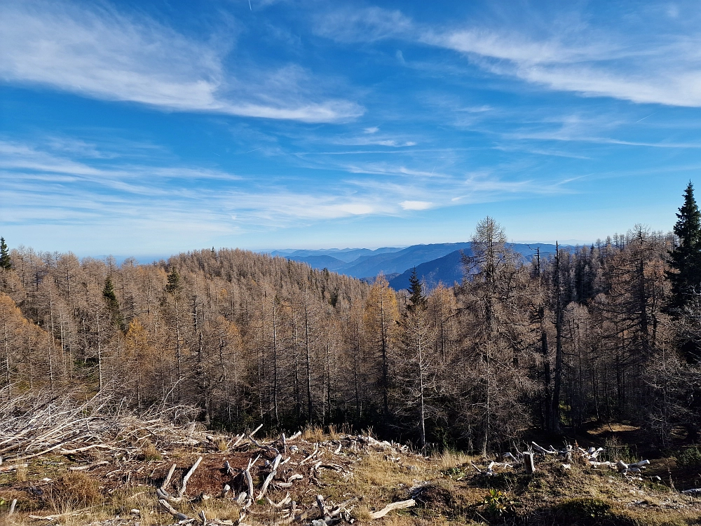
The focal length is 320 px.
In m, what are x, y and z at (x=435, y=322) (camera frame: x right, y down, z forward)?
(10.22, 7.19, 38.78)

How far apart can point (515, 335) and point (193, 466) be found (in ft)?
53.3

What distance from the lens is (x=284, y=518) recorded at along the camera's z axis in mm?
5547

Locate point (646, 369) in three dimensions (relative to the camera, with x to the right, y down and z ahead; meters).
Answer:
(17.19, 6.16, 18.77)

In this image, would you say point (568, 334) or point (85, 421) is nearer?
point (85, 421)

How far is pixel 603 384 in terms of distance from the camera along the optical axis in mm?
33531

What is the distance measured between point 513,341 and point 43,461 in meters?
18.4

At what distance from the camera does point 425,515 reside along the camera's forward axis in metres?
6.11

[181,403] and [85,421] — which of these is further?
[181,403]

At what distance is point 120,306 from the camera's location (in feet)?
190

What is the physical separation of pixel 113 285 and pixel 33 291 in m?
12.6

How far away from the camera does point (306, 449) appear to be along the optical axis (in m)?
8.60

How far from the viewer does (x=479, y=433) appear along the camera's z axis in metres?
18.4

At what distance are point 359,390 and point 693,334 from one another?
2679 cm

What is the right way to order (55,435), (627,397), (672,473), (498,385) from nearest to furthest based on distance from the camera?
(55,435), (672,473), (498,385), (627,397)

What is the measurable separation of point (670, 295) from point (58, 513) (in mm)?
30717

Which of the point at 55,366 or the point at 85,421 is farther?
the point at 55,366

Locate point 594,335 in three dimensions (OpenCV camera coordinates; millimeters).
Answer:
(22327, 6631, 29547)

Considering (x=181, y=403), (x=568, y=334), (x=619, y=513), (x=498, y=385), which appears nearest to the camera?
(x=619, y=513)

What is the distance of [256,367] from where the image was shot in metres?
40.7

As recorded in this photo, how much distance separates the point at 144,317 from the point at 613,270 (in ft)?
202

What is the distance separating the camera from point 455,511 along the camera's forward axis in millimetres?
6168

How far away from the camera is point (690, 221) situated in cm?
2266
